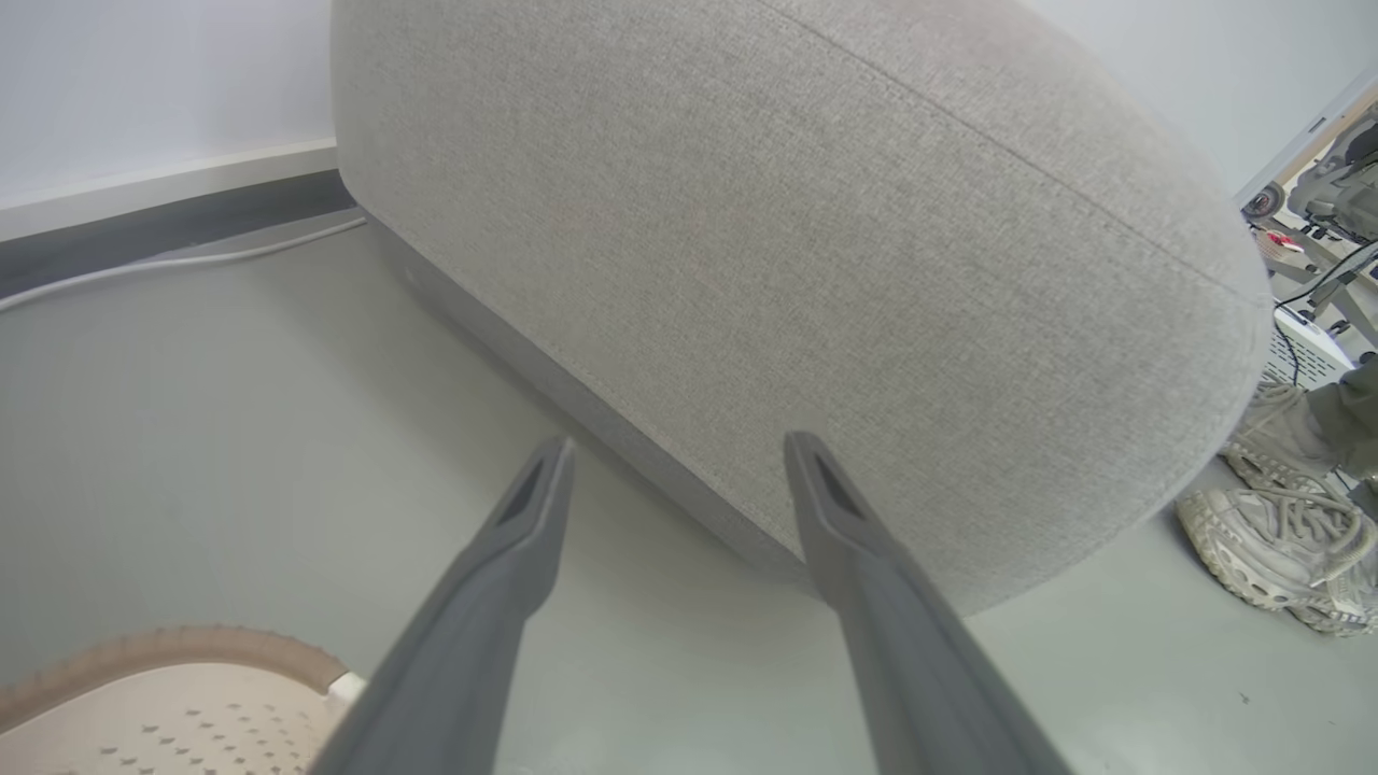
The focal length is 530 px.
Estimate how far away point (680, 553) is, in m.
0.417
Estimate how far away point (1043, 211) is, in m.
0.191
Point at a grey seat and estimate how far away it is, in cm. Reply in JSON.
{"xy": [672, 184], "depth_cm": 23.7}
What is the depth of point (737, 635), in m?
0.390
